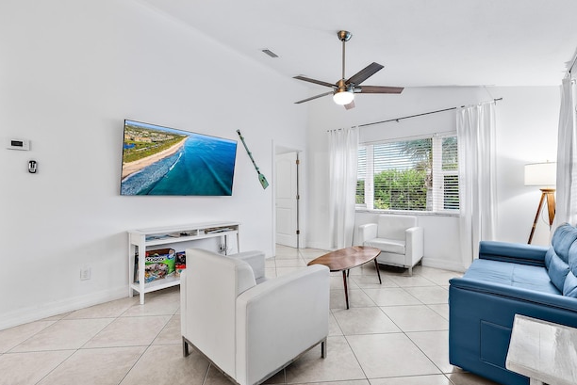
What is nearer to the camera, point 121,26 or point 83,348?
point 83,348

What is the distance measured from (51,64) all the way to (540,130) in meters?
5.54

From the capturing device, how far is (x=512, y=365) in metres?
0.94

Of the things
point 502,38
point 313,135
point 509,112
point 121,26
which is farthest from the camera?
point 313,135

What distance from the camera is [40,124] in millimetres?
2486

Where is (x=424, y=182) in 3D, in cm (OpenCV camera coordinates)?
(221, -17, 440)

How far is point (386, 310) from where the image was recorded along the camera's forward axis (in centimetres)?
272

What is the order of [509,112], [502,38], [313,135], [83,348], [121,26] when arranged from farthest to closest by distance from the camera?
[313,135]
[509,112]
[121,26]
[502,38]
[83,348]

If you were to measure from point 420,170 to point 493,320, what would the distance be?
10.5 ft

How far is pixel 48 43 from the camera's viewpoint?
99.7 inches

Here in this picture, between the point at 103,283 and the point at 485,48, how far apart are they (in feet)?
15.1

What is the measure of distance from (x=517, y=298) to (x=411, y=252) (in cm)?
227

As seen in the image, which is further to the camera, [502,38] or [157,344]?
[502,38]

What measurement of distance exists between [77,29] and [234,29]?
5.34 feet

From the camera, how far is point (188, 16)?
3.29 meters

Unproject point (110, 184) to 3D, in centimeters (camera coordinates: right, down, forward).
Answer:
(-190, -9, 291)

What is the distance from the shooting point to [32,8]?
245 centimetres

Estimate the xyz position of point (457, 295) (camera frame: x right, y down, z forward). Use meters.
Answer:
(1.08, 0.66, 1.72)

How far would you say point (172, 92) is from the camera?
135 inches

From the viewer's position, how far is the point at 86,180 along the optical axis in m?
2.75

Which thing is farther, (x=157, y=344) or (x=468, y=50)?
(x=468, y=50)

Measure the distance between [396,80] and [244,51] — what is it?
7.58 ft

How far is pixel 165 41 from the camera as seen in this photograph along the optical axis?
3.36 m
